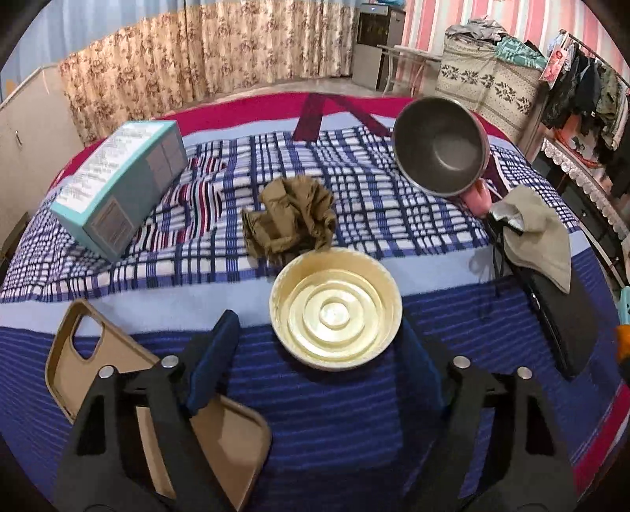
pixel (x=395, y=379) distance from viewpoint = 10 centimeters.
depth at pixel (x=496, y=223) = 12 centimeters.
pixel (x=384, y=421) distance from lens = 9 centimeters.
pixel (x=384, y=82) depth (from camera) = 197 centimeters.
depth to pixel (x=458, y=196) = 16 centimeters.
